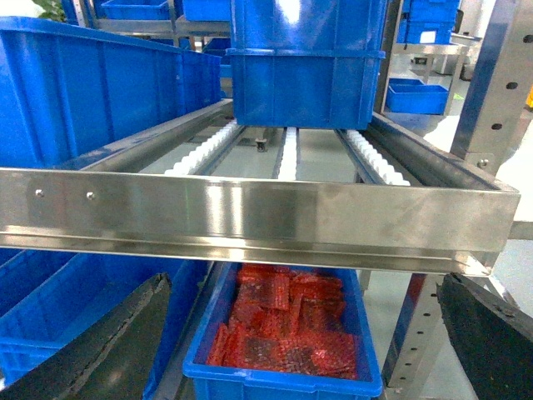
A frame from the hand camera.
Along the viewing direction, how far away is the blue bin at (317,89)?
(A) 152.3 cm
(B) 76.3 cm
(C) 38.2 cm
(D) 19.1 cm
B
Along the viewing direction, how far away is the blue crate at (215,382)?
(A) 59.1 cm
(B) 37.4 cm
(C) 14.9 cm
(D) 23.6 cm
A
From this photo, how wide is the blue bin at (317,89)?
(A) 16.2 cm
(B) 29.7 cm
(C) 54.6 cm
A
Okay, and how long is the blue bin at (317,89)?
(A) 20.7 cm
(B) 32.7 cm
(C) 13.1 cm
B
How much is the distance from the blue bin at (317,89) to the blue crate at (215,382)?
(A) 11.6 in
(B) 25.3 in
B
